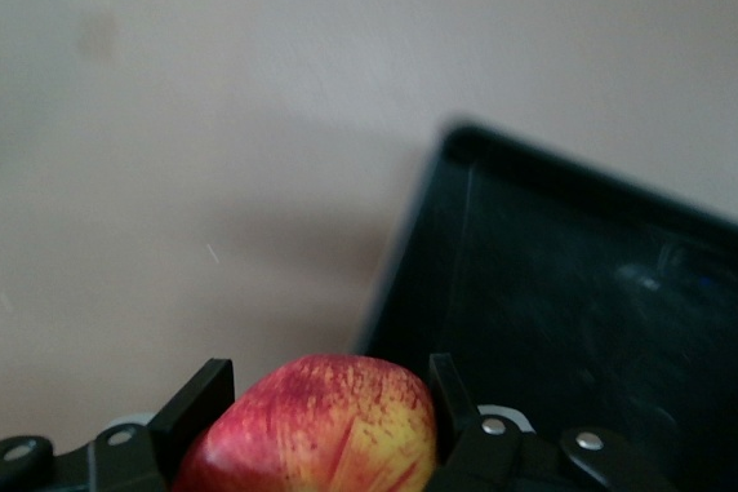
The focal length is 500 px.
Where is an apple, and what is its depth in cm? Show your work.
Position in the image: (330, 421)
Edge pixels: (214, 422), (434, 422)
Size in pixels = 434 − 214 = 220 px
Actual size ≈ 5.4 cm
Distance from the camera = focal length × actual size / size in pixels = 500 × 5.4 / 220 = 12.3 cm
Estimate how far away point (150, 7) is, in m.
0.322
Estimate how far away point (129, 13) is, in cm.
32.2
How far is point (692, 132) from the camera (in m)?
0.317
